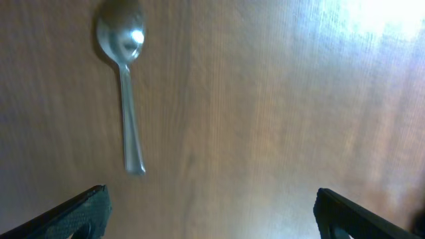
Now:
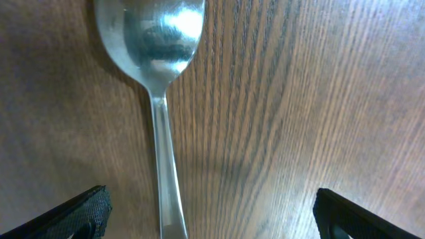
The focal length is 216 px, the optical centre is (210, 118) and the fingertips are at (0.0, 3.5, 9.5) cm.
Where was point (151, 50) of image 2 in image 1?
[120, 43]
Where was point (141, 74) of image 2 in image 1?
[115, 55]
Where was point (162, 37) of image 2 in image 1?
[125, 39]
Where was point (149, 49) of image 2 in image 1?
[119, 45]
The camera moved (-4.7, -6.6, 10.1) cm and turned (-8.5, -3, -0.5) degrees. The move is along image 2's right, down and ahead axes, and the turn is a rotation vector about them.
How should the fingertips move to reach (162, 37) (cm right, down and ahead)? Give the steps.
In image 1: (125, 39)
Lens distortion: small, but the point shifts too little to triangulate reliably
Depth ~ 8.9 cm
Right of the camera = (x - centre x) * depth / focal length = (162 - 210) * 8.9 / 216 = -2.0 cm
Down from the camera = (y - centre y) * depth / focal length = (37 - 118) * 8.9 / 216 = -3.3 cm
From the fingertips = (right, down, depth) - fingertips = (-2.0, -3.3, 8.9) - (0.0, 3.5, 9.5) = (-2.0, -6.8, -0.6) cm
Would closing now pinch that exact spot? no
